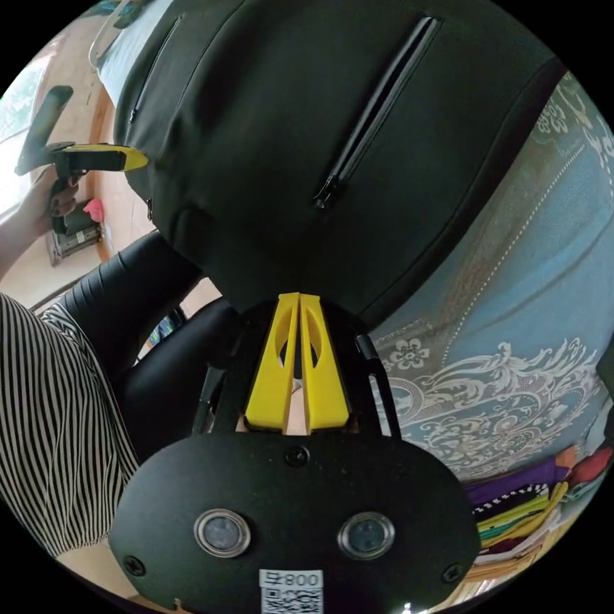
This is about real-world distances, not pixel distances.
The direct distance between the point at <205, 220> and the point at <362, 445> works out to 22.1 centimeters.
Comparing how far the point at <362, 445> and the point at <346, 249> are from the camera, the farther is the point at <346, 249>.
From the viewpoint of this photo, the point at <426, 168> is 9.0 centimeters away.
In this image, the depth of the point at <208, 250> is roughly 19.9 centimeters.
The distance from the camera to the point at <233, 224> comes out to 17.0 centimeters.
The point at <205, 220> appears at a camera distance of 18.1 centimeters.
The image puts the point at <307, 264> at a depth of 16.0 centimeters.
